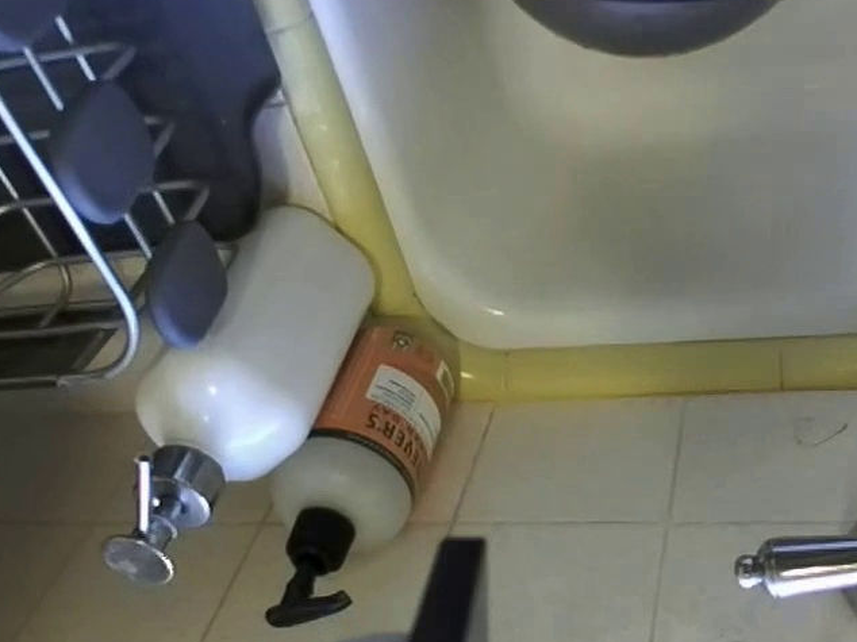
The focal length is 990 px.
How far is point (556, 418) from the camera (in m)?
0.54
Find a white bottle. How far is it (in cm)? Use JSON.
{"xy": [234, 389], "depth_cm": 41.3}
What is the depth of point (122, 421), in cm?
61.6
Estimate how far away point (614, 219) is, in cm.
57.4
